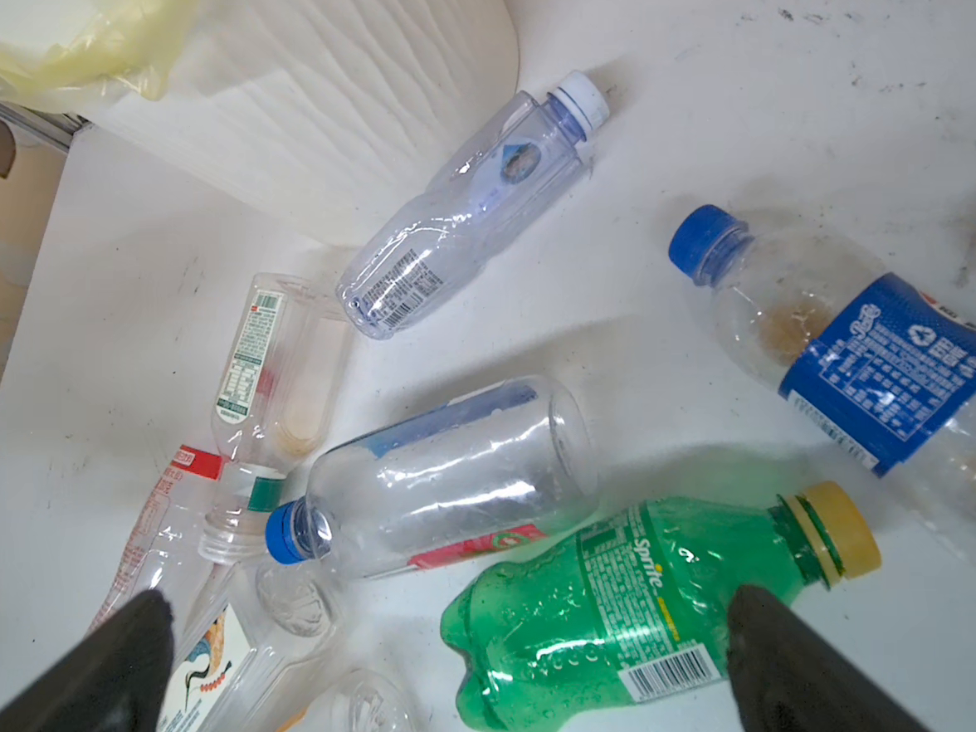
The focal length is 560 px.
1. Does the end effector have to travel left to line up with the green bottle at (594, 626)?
No.
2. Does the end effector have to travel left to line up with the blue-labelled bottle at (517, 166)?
No.
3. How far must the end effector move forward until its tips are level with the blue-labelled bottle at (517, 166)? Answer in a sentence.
Looking down the gripper's axis, the fingertips are behind the blue-labelled bottle at (517, 166) by 9.5 inches.
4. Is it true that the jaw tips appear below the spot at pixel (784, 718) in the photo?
No.
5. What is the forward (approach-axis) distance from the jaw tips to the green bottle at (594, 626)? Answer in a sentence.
In the gripper's forward direction, the gap from the tips to the green bottle at (594, 626) measures 2.8 inches.
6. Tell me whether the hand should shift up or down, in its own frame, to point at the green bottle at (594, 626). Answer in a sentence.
For pointing at the green bottle at (594, 626), the required vertical shift in the gripper frame is down.
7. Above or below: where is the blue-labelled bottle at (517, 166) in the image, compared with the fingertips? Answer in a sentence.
The blue-labelled bottle at (517, 166) appears above the fingertips in the image.
